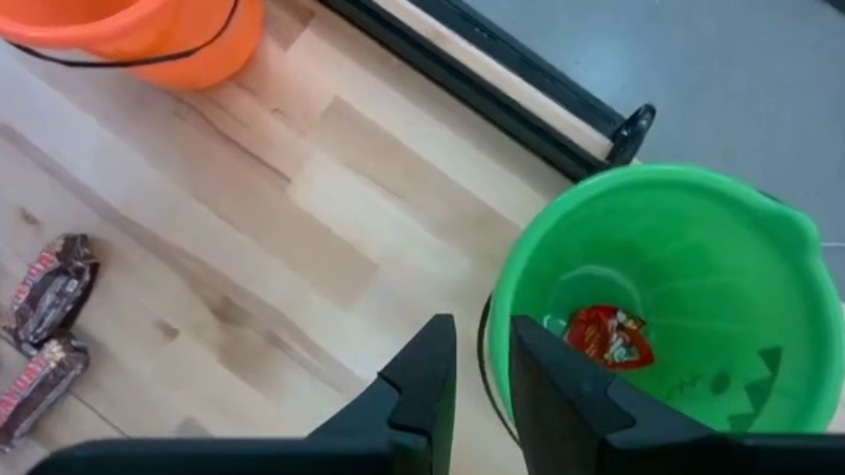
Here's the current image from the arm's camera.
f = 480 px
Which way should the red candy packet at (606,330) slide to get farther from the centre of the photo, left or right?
right
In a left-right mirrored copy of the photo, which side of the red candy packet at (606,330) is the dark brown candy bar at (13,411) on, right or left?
right
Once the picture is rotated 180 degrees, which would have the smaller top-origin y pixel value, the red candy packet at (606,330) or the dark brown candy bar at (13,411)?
the dark brown candy bar
